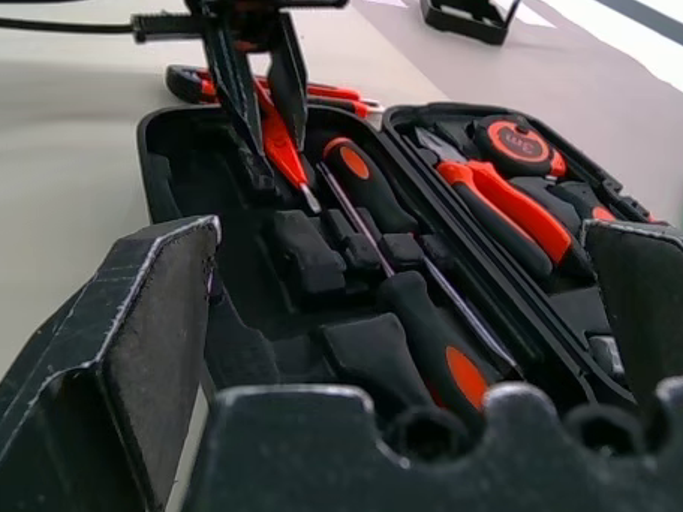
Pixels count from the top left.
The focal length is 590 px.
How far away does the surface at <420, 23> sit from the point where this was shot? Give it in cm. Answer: 65.0 cm
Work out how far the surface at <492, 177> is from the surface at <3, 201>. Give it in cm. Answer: 25.6 cm
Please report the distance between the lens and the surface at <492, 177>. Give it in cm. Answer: 34.8 cm
